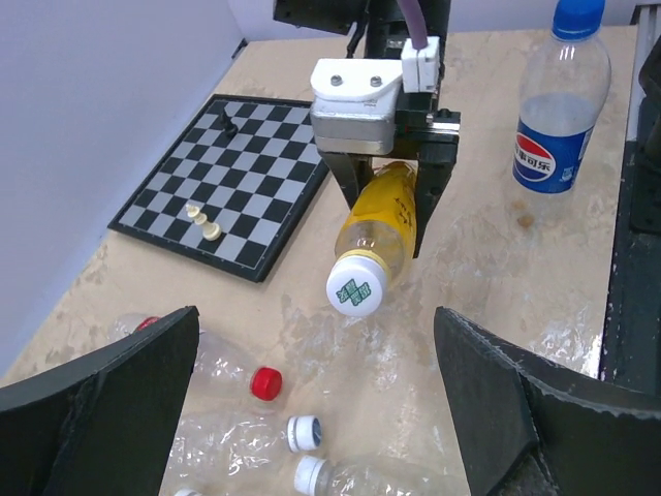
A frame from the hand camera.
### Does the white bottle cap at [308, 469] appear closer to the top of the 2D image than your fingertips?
No.

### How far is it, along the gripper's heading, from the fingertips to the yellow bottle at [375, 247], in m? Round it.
0.07 m.

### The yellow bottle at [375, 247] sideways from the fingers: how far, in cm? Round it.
3 cm to the right.

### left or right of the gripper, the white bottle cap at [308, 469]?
Left.

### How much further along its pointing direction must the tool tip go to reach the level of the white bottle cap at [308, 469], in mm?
8 mm.

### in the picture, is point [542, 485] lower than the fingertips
Yes.

